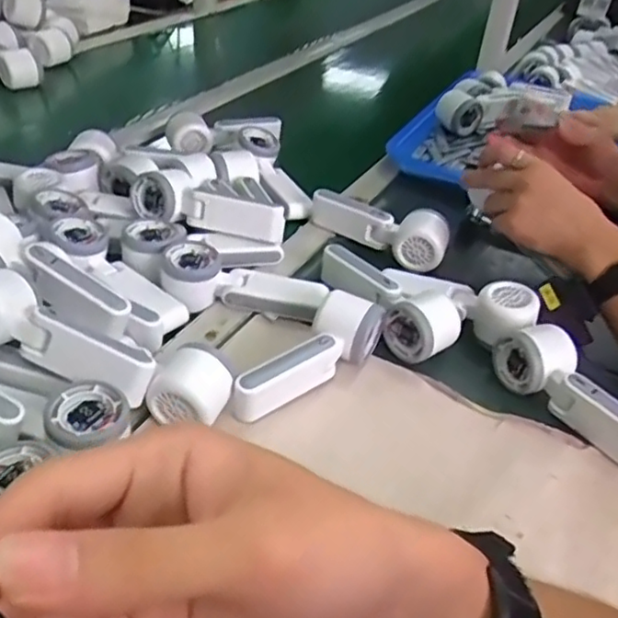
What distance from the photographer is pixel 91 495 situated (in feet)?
0.592

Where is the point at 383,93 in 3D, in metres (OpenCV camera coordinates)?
(0.250, -0.719, 2.162)

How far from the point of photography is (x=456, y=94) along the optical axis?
3.116 feet

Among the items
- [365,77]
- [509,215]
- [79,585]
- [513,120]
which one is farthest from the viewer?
[365,77]

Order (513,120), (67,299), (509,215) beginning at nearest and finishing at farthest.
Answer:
(67,299)
(509,215)
(513,120)

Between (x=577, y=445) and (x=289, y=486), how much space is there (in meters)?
0.438

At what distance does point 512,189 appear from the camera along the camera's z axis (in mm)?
647

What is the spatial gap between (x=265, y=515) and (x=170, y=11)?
140.1 centimetres

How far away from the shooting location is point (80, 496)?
0.587 ft

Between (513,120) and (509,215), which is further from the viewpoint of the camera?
(513,120)

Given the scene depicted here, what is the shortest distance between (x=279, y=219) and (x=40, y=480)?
21.15 inches

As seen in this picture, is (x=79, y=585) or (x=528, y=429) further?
(x=528, y=429)

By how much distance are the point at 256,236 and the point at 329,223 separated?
0.367 ft

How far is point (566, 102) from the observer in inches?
41.43

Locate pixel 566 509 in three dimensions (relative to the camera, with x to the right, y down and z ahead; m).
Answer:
(0.204, 0.159, 0.515)

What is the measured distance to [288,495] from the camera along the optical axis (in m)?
0.186

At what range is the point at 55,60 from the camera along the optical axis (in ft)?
3.623

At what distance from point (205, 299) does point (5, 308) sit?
19.8 cm

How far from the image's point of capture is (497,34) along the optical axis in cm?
115.6

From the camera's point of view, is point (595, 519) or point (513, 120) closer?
point (595, 519)

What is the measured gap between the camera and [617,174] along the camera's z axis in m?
0.782

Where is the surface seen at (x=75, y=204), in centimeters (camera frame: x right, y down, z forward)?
(-24.9, -11.2, 69.4)

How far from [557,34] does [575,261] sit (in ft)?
3.240
